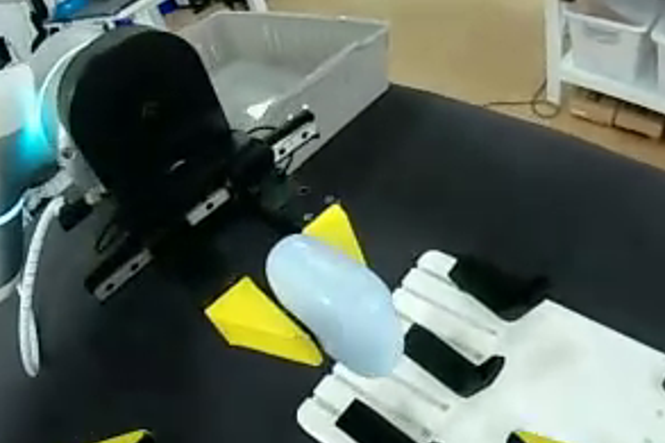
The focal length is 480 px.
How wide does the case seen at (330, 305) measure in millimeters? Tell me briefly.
About 27 millimeters across.
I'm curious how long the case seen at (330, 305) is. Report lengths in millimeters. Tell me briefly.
Maybe 57 millimeters.
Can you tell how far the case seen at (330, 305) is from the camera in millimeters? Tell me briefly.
Approximately 149 millimeters.
